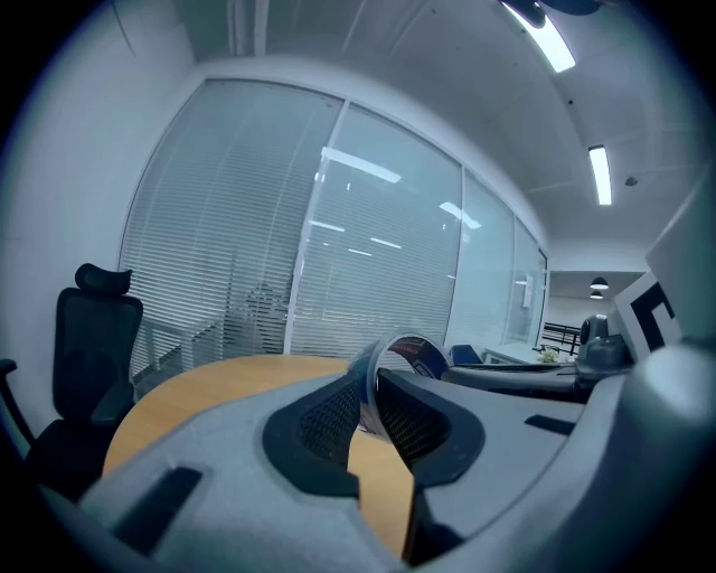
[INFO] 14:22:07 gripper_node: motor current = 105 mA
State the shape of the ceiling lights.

The ceiling lights are long, narrow rectangles.

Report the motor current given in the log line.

105 mA

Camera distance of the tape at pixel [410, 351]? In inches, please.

5.7 inches or so.

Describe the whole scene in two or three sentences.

A pale gripper with dark, textured fingers reaches over a wooden table in an office, with a round, roll-like object at its fingertips. A black office chair with a headrest stands on the left, and a long glass partition with blinds runs behind the table. Bright rectangular lights hang from the white ceiling.

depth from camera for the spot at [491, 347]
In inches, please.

It's roughly 57.4 inches from the lens.

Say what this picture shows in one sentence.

It shows a wide-angle view from a gripper at a ring-shaped object over a wooden table in an office with glass partitions.

